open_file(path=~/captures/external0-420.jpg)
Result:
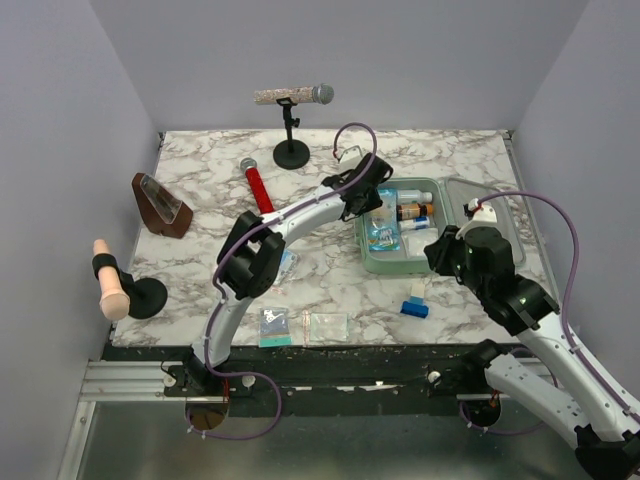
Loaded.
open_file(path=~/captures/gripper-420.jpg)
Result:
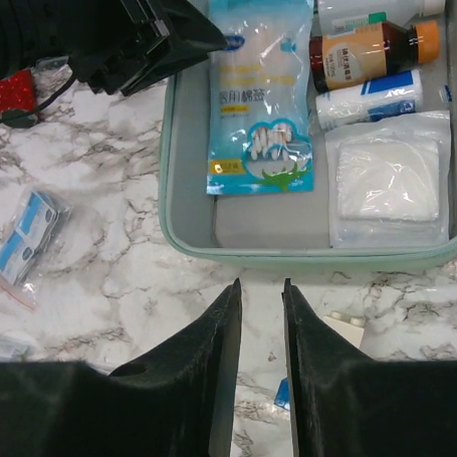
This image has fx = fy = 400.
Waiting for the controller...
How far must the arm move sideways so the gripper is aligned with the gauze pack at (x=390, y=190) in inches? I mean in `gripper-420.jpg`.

right 3.7

